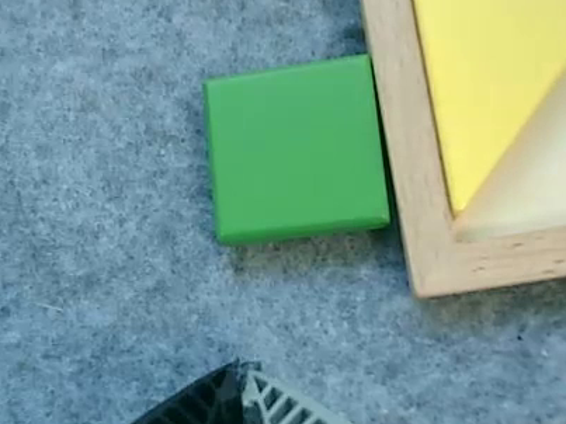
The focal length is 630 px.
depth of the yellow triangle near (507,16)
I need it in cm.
12.1 centimetres

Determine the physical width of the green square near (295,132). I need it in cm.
3.3 centimetres

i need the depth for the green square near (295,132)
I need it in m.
0.124 metres

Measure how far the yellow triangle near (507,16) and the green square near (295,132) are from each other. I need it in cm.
4.6 centimetres

